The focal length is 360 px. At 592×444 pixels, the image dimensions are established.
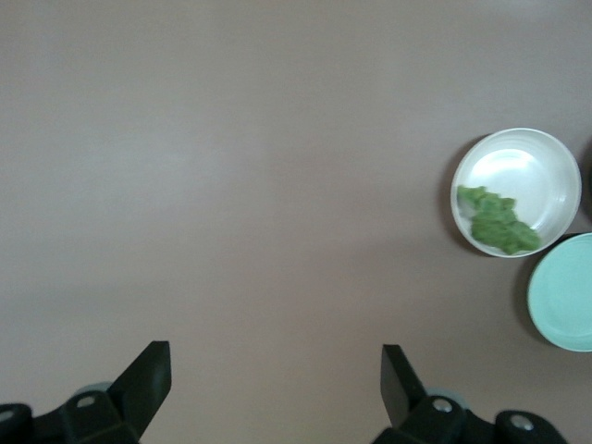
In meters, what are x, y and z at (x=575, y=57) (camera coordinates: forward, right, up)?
(0.542, 0.421, 0.256)

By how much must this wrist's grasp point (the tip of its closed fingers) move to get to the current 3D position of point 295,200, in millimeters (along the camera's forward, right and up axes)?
(398, 5, 103)

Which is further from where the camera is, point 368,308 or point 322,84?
point 368,308

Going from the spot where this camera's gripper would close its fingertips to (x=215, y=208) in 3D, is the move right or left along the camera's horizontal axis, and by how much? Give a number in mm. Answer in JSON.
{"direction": "left", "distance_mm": 121}

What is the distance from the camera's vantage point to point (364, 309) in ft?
1.929

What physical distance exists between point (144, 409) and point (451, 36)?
0.609 meters

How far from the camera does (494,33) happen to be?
53.5 cm

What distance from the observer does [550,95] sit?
0.549 m

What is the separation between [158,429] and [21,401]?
23.1cm

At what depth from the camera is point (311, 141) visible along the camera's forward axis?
551mm

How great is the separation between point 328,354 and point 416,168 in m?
0.335

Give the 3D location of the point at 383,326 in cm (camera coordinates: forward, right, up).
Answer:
(59.2, 14.0, -16.7)

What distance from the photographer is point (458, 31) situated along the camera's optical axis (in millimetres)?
534

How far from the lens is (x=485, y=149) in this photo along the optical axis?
1.791 ft

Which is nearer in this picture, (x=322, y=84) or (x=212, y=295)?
(x=322, y=84)

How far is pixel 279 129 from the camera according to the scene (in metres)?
0.548

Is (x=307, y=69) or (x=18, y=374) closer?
(x=307, y=69)

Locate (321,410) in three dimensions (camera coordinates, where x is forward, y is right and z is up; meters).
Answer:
(0.609, 0.038, -0.315)

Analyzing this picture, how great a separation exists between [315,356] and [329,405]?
92 millimetres

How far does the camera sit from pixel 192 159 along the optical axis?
0.552 metres

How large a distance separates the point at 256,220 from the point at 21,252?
37.9 cm

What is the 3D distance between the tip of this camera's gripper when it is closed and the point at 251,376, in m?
0.480

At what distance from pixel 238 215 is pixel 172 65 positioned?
246 millimetres

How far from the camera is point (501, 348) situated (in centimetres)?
60.2

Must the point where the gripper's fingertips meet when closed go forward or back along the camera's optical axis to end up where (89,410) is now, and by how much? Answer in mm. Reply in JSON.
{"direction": "back", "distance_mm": 64}
